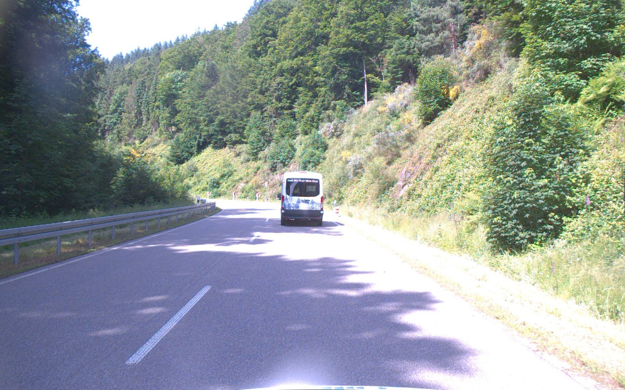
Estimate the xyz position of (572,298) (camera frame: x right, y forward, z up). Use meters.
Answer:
(4.11, 8.47, -1.64)

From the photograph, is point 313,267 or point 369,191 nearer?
point 313,267

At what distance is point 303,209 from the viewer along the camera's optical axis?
937 inches

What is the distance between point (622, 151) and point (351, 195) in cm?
3615

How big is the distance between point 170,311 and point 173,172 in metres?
58.2

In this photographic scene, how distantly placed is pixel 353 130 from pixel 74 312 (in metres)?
67.5

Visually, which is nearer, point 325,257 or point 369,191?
point 325,257

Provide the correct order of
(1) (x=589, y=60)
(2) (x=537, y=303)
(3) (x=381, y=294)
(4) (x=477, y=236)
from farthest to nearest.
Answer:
(1) (x=589, y=60) > (4) (x=477, y=236) > (3) (x=381, y=294) > (2) (x=537, y=303)

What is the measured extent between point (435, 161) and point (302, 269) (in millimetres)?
19734

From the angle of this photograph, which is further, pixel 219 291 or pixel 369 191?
pixel 369 191

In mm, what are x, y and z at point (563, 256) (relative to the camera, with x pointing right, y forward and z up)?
(4814, 10291, -1216)

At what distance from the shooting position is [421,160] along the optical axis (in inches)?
1215

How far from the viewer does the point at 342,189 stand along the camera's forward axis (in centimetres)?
5556

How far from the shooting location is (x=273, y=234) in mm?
19603

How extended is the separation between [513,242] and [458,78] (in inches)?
1282

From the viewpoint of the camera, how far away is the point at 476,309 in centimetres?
698

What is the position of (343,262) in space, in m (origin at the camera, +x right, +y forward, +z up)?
(0.59, 11.77, -1.50)

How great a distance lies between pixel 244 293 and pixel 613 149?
9.40 meters

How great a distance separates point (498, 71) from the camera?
27456 mm

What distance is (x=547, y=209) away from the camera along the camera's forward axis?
12.7 metres

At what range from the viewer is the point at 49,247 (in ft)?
48.0

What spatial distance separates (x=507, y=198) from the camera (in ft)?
39.7

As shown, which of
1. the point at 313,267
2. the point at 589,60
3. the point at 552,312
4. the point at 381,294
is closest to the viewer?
the point at 552,312
